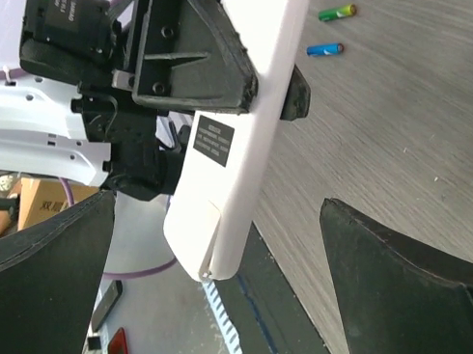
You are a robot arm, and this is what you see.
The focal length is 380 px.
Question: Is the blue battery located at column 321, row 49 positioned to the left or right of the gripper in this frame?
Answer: right

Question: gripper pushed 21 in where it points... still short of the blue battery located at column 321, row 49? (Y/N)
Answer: N

